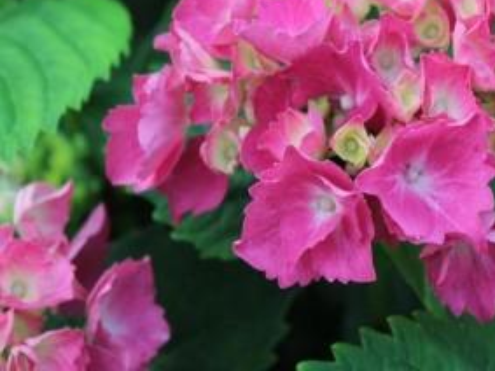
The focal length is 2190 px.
Euclidean the pale green unopened bud located at (352, 144)–the green stem located at (413, 275) - 8.1 cm
width (the pale green unopened bud located at (352, 144)) - 1.1 cm
the green stem located at (413, 275) physical width - 0.6 cm
the pale green unopened bud located at (352, 144) z-depth - 59.0 cm
the small pink flower located at (306, 224) real width - 4.0 cm
